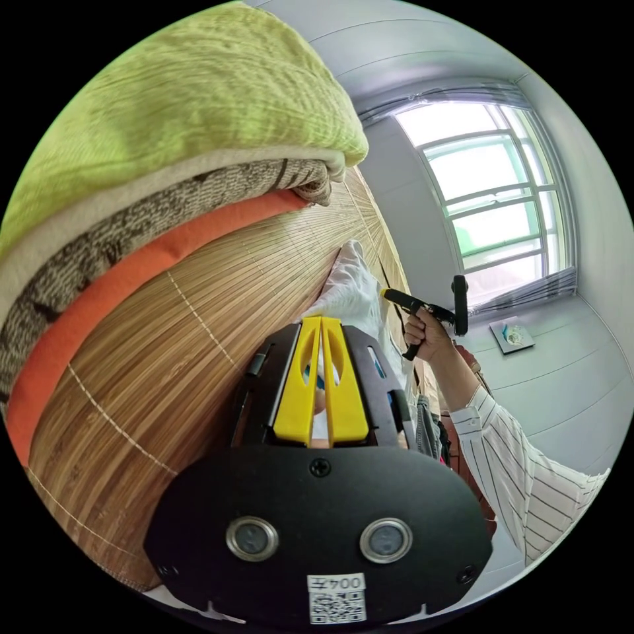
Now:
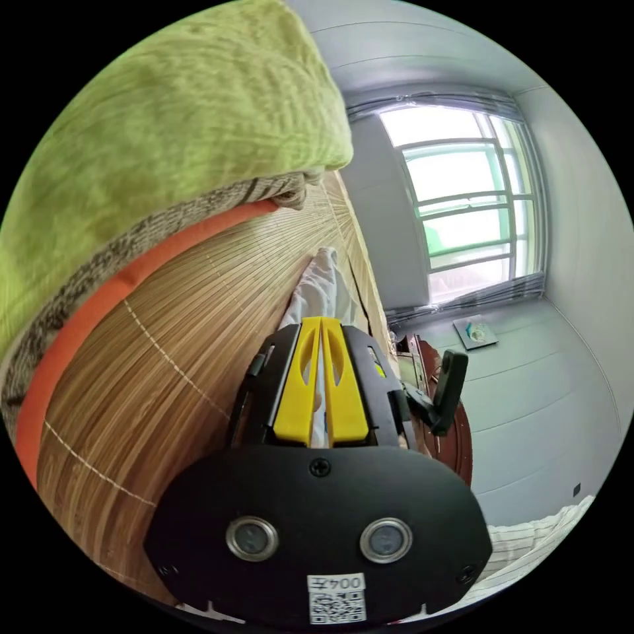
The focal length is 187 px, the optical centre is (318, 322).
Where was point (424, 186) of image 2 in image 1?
[449, 184]
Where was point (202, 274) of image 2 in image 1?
[238, 258]
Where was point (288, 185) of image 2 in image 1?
[313, 174]
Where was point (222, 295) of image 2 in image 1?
[257, 278]
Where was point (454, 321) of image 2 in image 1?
[491, 323]
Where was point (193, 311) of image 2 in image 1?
[230, 288]
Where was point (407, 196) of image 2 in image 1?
[433, 196]
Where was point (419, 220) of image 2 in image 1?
[448, 220]
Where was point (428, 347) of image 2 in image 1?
[465, 352]
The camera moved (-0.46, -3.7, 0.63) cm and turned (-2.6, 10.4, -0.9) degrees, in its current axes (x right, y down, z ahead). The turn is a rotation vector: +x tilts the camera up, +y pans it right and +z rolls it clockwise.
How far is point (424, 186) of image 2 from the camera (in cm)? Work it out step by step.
Match in image 1: (449, 184)
Lens distortion: too large to triangulate
Depth: about 231.4 cm
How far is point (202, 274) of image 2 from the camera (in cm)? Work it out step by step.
Match in image 1: (238, 258)
Lens distortion: too large to triangulate
Depth: about 18.0 cm
